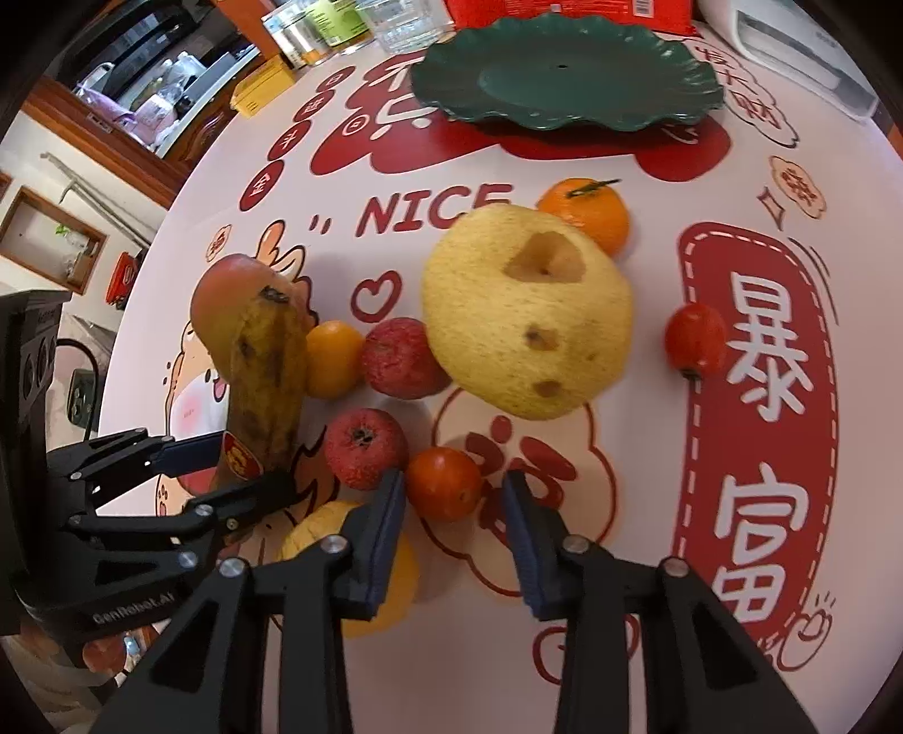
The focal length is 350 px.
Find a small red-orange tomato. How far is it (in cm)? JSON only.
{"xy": [443, 482], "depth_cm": 11.2}
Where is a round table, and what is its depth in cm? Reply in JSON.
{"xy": [648, 508], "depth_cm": 11.1}
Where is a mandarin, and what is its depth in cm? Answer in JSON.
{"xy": [587, 212], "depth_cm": 11.0}
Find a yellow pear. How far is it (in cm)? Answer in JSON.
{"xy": [524, 315], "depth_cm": 8.3}
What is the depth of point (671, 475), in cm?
11.1
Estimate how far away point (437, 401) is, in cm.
14.6
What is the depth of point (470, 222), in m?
0.10
